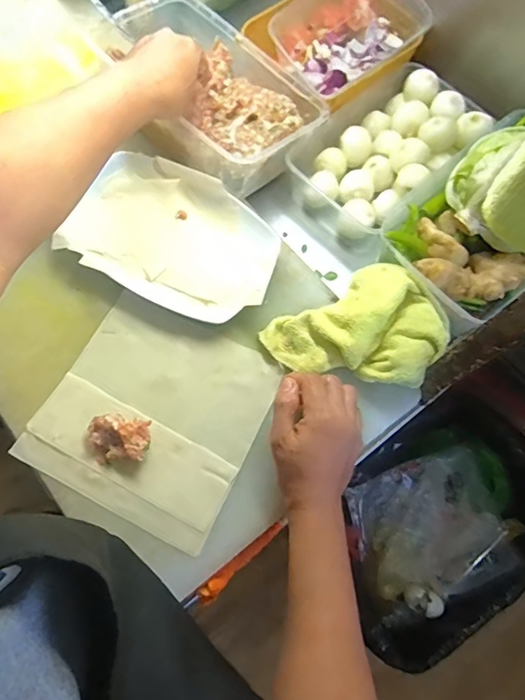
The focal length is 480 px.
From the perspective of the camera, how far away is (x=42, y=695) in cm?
16.7

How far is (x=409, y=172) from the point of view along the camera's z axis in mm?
560

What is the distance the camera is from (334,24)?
2.130 ft

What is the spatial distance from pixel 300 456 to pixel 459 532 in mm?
580

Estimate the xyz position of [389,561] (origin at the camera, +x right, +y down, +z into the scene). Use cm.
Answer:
(21.6, 36.2, 81.6)

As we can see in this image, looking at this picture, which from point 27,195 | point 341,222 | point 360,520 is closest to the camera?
point 27,195

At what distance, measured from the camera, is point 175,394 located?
0.501 m

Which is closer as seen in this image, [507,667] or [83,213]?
[83,213]

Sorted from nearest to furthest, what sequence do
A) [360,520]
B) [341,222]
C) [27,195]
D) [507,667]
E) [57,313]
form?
[27,195] → [57,313] → [341,222] → [360,520] → [507,667]

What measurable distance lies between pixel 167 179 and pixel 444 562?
0.767 metres

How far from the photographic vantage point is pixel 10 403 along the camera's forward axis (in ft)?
1.566

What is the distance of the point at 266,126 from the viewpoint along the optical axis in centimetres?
54.9

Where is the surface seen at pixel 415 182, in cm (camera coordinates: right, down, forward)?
(16.8, -18.5, 55.1)

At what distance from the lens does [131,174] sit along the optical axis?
1.836ft

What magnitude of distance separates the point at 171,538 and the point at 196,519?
29 mm

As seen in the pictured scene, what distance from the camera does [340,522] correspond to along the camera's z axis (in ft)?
1.399

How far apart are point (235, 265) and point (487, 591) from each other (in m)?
0.669

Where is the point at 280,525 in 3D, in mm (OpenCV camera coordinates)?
(17, 172, 463)

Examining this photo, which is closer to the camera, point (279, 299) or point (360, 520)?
point (279, 299)

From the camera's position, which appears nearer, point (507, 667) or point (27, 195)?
point (27, 195)

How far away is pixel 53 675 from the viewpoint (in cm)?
17.4

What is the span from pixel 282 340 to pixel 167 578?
0.257 meters

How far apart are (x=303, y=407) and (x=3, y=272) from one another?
0.262 m
